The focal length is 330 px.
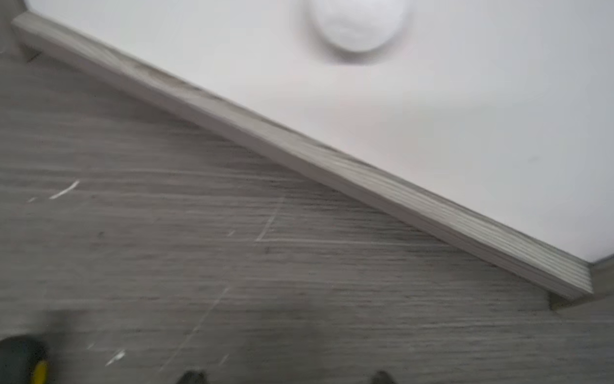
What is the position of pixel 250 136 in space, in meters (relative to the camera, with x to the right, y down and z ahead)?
(-0.027, -0.023, 0.151)

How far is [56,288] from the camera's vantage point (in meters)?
0.118

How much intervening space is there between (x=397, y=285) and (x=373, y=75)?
88 mm

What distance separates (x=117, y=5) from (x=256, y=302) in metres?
0.127

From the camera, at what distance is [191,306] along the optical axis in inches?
5.00

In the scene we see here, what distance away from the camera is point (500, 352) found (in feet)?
0.494

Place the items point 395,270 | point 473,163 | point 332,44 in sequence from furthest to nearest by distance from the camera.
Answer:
point 395,270
point 473,163
point 332,44

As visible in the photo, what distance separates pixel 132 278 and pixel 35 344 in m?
0.036

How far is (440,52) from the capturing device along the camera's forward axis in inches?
4.11

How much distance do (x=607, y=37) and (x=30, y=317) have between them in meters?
0.195

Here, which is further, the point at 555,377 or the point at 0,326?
the point at 555,377

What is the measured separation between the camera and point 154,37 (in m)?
0.137

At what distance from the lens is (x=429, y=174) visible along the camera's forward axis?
14.5 cm

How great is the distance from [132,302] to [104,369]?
22 millimetres

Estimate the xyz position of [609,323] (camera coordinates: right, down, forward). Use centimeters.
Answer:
(15.2, 6.2, 17.2)

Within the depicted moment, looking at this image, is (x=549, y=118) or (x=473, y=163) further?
(x=473, y=163)

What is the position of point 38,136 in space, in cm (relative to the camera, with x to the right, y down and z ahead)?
(-12.4, -2.4, 14.6)

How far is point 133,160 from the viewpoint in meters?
0.152

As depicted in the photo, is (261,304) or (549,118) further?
(261,304)

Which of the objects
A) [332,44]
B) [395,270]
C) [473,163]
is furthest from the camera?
[395,270]

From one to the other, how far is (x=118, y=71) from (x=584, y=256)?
0.224m

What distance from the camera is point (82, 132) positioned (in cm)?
15.3

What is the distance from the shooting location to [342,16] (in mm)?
101
